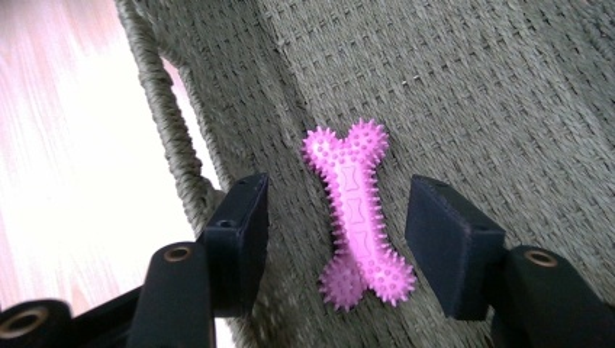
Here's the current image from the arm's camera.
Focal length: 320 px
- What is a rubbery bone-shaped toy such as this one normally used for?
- For a dog to chew.
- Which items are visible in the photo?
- A pink bone-shaped toy, a woven surface, black gripper fingers and a pale floor.
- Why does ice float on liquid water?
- Ice floats because it is less dense than liquid water.
- How much extra distance from the camera does the point at (x=332, y=215) have compared with the point at (x=540, y=255), in centimeters? No need to be exact.
- about 13 centimeters
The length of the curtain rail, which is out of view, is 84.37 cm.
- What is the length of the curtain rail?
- The length of the curtain rail is 84.37 cm.
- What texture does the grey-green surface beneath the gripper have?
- A woven, corded texture.
